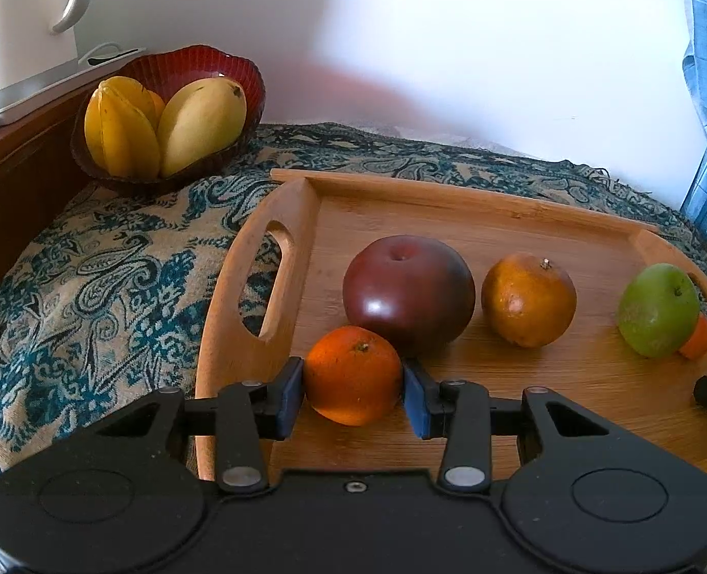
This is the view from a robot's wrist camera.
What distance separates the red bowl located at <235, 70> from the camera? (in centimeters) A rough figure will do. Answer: I'd say 37 cm.
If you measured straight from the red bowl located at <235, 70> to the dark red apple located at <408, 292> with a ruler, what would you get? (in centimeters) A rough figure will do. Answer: Roughly 36 cm.
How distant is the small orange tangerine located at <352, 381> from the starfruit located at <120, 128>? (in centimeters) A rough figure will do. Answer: They're about 29 cm apart.
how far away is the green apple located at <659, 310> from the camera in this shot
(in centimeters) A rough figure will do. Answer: Approximately 17 cm.
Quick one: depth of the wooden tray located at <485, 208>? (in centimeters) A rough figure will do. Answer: 30 cm.
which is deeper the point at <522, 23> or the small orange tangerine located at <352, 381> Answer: The point at <522, 23> is further.
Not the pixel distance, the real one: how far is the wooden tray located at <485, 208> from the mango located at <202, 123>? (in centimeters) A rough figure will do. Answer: My estimate is 26 cm.
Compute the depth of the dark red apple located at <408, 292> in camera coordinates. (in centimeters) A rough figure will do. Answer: Around 17 cm.
